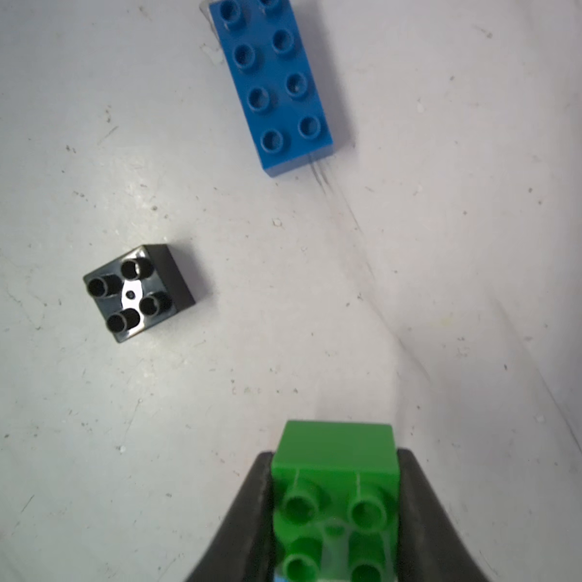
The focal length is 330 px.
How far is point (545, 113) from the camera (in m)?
0.15
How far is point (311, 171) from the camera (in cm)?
15.7
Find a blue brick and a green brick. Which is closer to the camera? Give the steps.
Blue brick: pixel (257, 27), depth: about 13.3 cm
Green brick: pixel (335, 461), depth: about 7.7 cm
Depths: 7.7 < 13.3
Closer to the camera: green brick
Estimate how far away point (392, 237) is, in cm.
16.0
